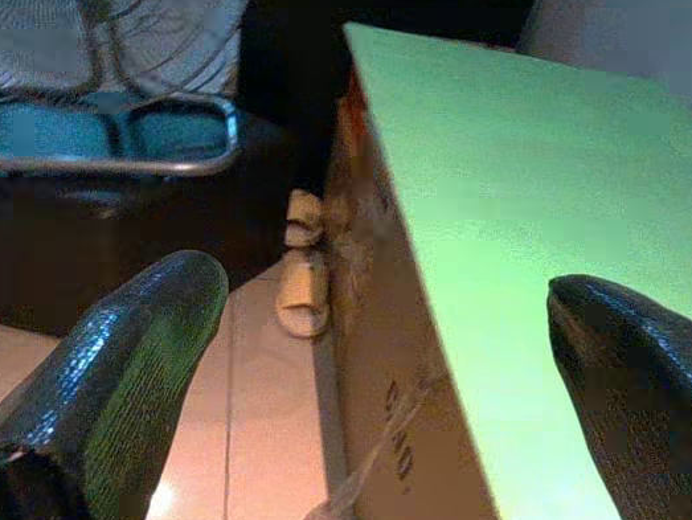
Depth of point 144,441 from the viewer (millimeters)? 72 millimetres
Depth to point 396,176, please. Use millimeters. 398 millimetres
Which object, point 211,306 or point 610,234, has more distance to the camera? point 610,234
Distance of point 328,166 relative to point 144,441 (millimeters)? 987 millimetres
